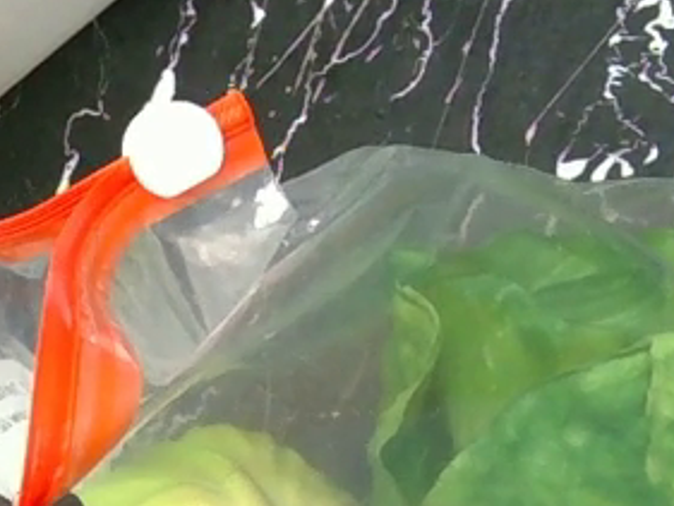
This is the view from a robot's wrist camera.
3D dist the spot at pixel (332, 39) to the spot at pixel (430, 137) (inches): 2.4
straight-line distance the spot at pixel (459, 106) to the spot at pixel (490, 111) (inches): 0.5
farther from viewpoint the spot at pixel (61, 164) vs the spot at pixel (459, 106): spot at pixel (61, 164)
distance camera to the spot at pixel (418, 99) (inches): 16.2
